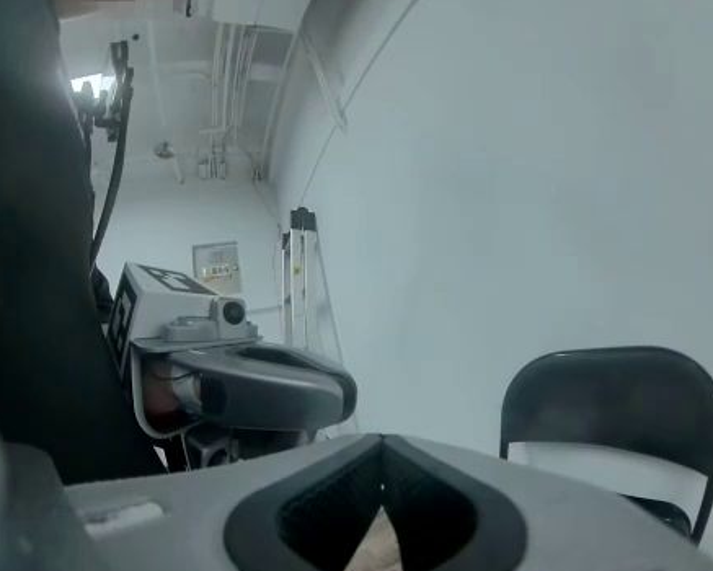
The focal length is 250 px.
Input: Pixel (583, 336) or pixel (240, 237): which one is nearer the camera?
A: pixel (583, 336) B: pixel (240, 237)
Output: A
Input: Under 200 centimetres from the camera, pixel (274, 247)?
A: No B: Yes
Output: A
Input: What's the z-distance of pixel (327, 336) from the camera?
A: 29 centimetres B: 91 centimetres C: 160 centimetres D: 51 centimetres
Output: C
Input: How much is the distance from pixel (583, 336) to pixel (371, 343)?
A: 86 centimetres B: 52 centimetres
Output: A
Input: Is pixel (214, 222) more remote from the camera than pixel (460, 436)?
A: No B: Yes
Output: B
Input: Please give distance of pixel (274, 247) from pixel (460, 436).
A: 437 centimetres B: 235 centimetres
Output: B
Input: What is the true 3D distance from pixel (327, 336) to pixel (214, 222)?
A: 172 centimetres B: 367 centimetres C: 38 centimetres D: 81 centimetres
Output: A
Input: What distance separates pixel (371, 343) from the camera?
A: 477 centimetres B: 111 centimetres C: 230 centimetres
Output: B
